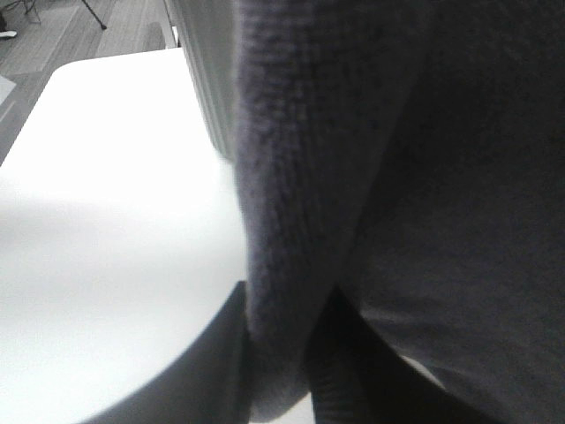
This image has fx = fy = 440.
greater camera distance (the spot at pixel x=176, y=110, the spot at pixel x=296, y=109) = spot at pixel x=176, y=110
camera range to the spot at pixel x=180, y=299 (centimetres) = 27.7
the spot at pixel x=281, y=244 z-depth (centimetres) = 9.6
Euclidean distance the spot at pixel x=20, y=328 to the spot at pixel x=54, y=328 (centimetres) = 2.2
